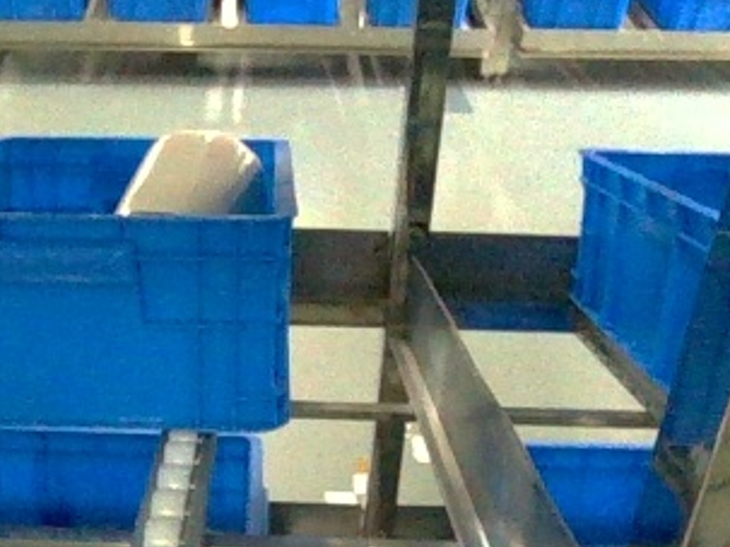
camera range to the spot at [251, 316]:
683 millimetres
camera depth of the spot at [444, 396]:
841 millimetres
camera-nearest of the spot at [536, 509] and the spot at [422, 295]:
the spot at [536, 509]
